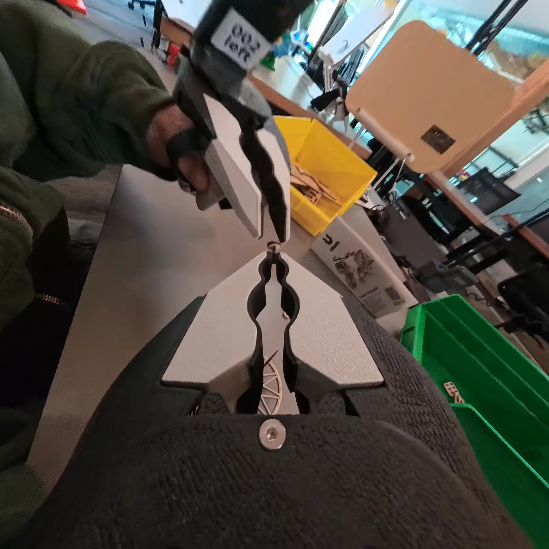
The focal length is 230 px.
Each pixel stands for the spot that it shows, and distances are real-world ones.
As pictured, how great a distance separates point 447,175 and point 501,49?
10.649ft

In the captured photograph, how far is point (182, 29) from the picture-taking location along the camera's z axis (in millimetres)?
538

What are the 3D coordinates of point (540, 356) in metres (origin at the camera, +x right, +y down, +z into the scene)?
(3.071, 0.946, 2.661)

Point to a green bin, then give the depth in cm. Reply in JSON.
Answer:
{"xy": [475, 371], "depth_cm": 37.3}

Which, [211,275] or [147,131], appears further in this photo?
[211,275]

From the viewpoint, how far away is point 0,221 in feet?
0.387

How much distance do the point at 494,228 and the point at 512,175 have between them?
236.0 centimetres

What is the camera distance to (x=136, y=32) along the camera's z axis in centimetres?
254.9

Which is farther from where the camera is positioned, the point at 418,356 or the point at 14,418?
the point at 418,356

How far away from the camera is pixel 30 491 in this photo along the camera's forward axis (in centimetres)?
12.0

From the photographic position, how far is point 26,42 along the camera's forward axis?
0.174m

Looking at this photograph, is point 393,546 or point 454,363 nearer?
point 393,546

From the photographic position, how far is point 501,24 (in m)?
1.399

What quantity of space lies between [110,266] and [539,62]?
5.870m

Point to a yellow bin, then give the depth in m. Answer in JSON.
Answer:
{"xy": [326, 160], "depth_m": 0.606}

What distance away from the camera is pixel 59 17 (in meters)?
0.187

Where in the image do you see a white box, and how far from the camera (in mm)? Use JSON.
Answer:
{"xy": [356, 267], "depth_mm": 360}

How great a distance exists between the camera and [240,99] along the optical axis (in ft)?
0.574

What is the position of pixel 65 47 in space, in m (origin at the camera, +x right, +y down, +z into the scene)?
(-0.165, -0.180, 0.182)

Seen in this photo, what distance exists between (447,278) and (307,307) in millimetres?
573
